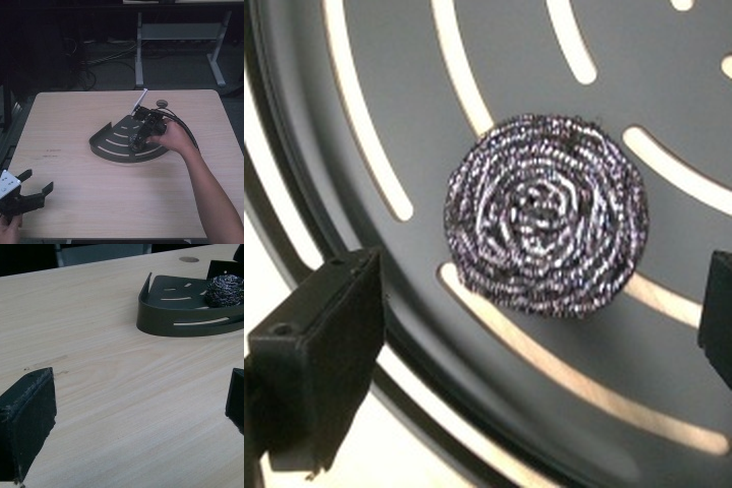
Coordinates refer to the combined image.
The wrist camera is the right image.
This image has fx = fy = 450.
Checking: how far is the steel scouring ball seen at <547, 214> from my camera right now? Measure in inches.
Somewhere near 4.8 inches.
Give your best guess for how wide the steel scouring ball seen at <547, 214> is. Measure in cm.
Around 5.6 centimetres across.
